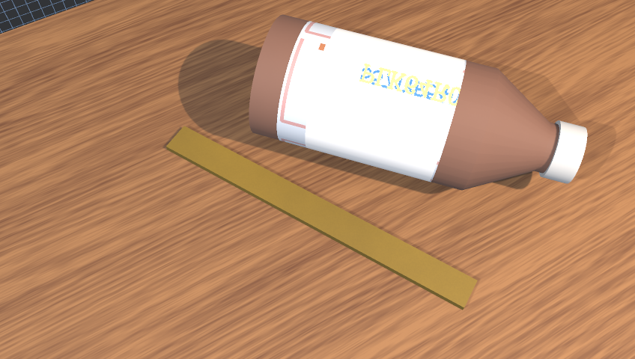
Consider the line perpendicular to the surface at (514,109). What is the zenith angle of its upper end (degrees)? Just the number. 32
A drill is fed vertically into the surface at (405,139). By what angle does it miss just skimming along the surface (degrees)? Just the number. 27
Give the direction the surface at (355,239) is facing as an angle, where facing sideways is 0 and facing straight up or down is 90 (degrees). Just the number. 90
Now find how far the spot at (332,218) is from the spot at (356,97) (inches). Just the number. 3
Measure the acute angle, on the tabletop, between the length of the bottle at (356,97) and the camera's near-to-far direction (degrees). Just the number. 77
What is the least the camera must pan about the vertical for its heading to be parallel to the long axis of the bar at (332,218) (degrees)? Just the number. 63
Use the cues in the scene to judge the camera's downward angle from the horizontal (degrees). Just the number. 59
